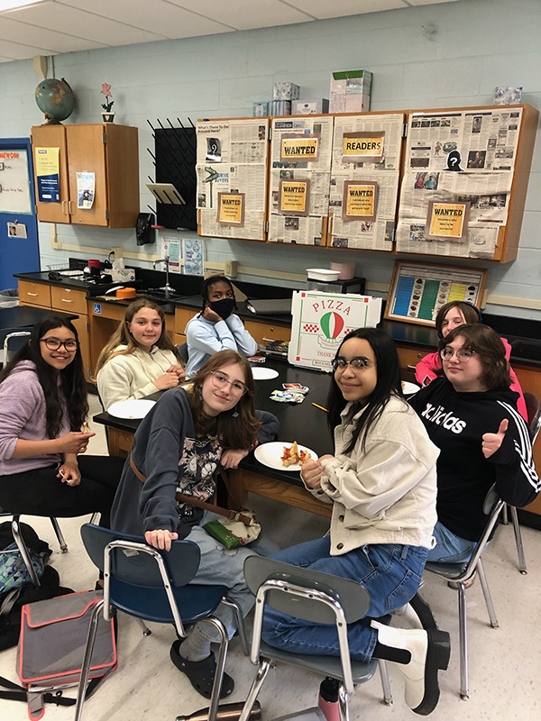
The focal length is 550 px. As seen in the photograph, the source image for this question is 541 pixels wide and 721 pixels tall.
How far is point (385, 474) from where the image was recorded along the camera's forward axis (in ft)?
4.77

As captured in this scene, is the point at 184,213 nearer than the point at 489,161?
No

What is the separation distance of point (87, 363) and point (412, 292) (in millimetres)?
2741

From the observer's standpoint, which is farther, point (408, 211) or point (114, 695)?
point (408, 211)

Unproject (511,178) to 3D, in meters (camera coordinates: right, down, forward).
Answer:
(1.26, -0.95, 2.88)

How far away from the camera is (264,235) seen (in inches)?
147

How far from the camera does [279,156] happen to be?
353 centimetres

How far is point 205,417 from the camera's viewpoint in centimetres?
186

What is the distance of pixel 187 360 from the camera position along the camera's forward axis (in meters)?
3.10

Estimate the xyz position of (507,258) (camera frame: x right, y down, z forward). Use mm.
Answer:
(1340, -580, 3111)

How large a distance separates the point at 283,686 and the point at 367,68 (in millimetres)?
3451

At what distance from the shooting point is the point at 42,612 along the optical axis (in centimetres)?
207

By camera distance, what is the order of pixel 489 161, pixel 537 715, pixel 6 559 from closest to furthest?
pixel 537 715 → pixel 6 559 → pixel 489 161

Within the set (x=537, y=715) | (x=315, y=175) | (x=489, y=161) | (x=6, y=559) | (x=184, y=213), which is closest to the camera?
(x=537, y=715)

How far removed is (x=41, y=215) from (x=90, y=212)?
642mm

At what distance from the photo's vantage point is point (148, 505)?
162cm

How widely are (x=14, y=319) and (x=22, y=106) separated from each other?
9.80 feet

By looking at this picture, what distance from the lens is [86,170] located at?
15.0 ft

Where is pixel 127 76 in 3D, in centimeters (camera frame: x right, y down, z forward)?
(-120, -239, 462)

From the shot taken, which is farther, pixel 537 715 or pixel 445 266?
pixel 445 266

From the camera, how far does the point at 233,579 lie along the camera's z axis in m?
1.69

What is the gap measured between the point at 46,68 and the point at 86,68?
52 centimetres

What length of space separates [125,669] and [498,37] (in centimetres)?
360
